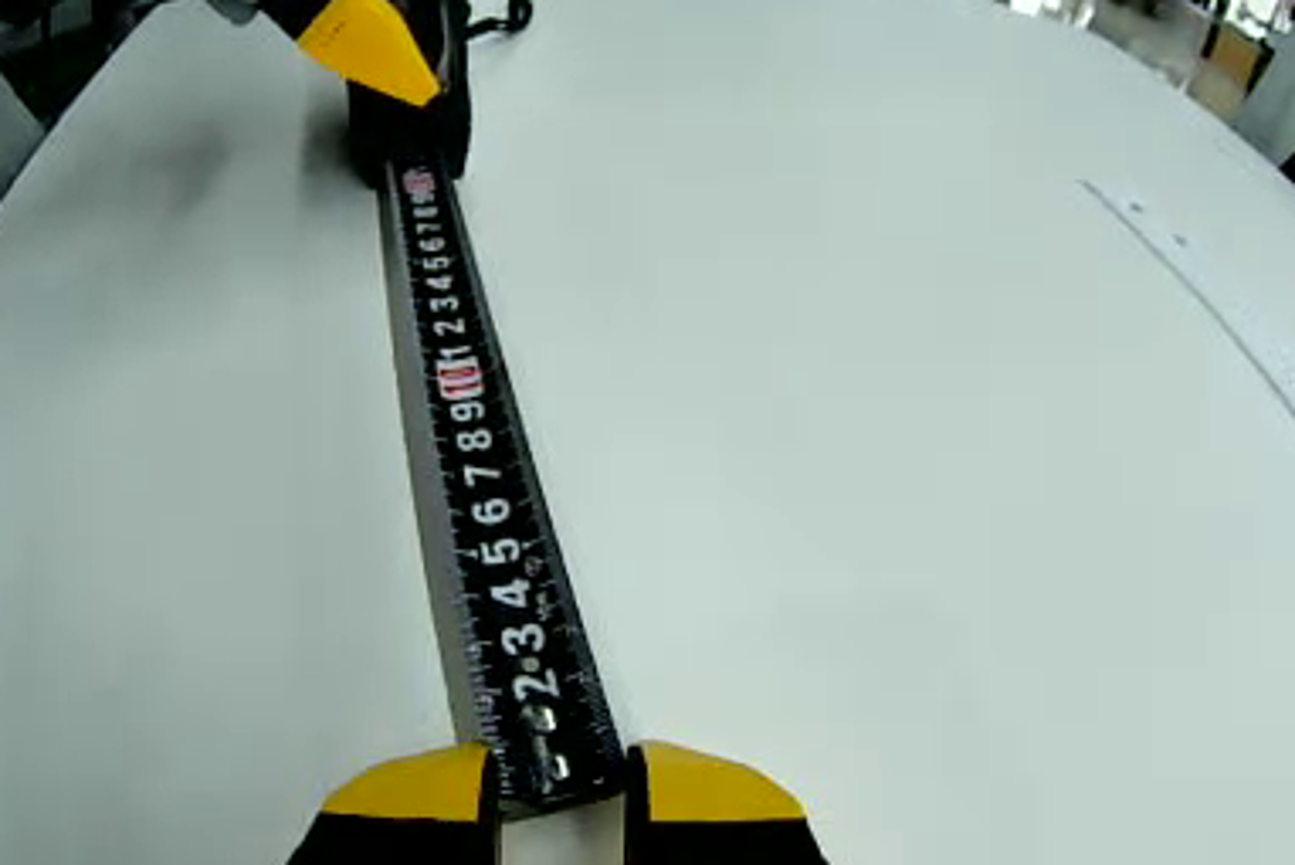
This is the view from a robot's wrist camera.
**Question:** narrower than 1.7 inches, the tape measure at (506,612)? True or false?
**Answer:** true

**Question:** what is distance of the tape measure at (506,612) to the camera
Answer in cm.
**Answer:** 13.1 centimetres

